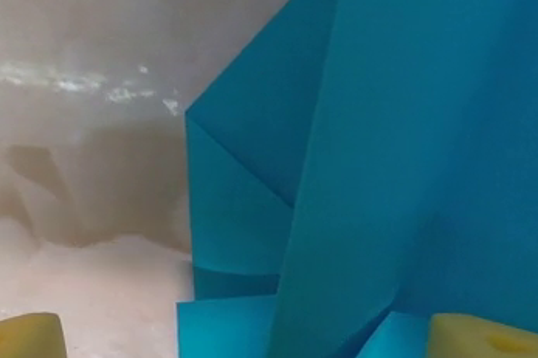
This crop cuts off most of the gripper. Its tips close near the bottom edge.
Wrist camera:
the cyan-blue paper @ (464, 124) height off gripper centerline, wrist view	0.7 inches up.
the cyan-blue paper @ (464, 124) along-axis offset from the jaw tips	1.5 inches.
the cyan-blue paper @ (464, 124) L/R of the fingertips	Right.
